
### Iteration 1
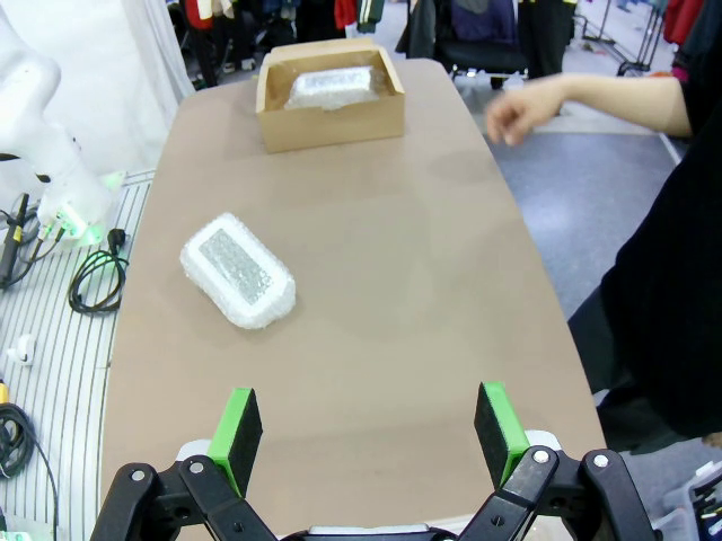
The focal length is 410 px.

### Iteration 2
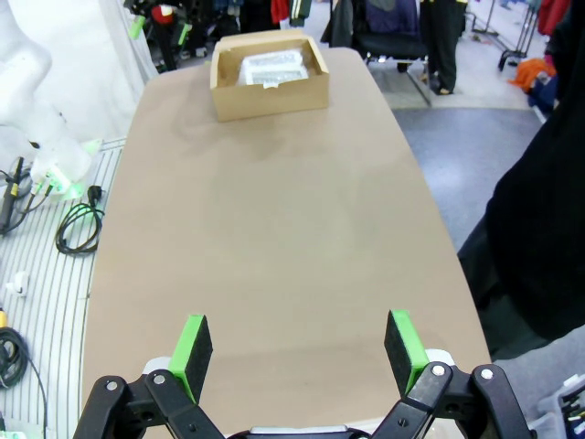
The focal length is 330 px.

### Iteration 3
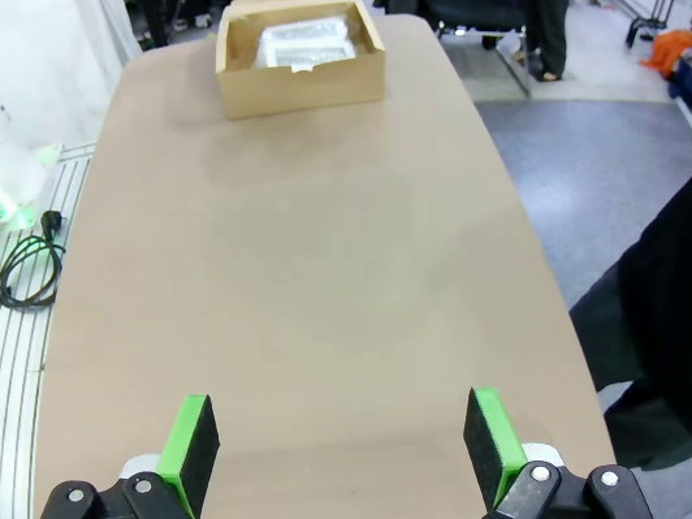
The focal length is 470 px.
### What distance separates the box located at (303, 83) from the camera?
64.3 cm.

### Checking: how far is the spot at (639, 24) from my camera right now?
242.1 cm.

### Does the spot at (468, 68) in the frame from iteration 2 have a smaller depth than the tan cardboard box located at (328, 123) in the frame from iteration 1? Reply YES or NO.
NO.

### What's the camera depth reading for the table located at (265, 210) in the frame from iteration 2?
54.8 cm.

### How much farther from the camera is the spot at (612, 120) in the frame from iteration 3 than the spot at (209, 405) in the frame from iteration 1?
162.8 cm.

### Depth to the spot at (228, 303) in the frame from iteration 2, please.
46.2 cm.

